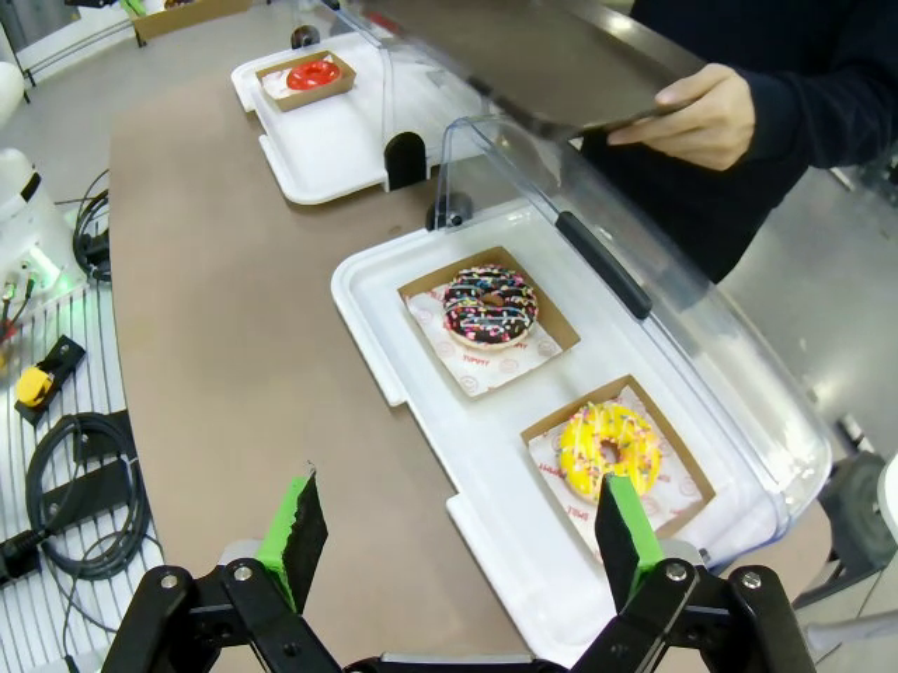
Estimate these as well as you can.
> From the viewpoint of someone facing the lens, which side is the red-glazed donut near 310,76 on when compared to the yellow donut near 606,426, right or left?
Right
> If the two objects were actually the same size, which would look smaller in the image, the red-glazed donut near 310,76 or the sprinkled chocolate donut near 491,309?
The red-glazed donut
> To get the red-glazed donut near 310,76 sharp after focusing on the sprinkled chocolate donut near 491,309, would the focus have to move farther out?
Yes
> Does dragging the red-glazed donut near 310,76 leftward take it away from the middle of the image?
Yes
